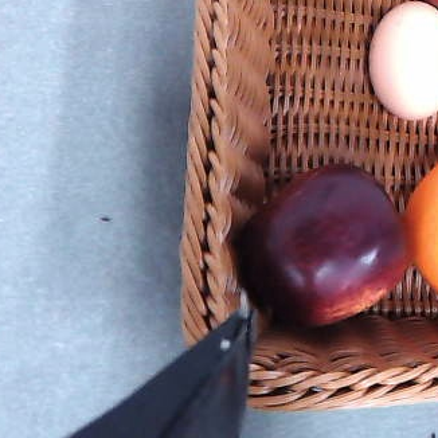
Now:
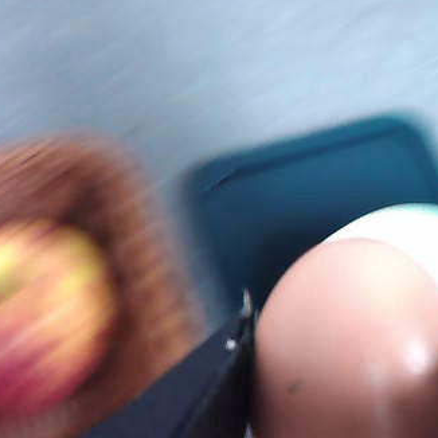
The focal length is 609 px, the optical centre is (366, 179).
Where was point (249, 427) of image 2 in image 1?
on the gripper
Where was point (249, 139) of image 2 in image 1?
out of view
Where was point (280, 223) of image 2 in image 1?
out of view
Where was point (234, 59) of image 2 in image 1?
out of view
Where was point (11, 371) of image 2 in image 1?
out of view
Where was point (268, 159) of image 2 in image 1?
out of view
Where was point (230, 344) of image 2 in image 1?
on the gripper
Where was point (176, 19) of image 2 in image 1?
out of view
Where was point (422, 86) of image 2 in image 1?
out of view
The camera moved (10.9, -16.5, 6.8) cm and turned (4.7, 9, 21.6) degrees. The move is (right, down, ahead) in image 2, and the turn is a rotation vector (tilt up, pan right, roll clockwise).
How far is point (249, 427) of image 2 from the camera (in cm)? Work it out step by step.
Same point in image 1: it moves with the camera, so can't triangulate
Depth ≈ 11.5 cm
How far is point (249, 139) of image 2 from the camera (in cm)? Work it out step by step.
Same point in image 1: out of view, so can't triangulate
Depth ≈ 38.6 cm
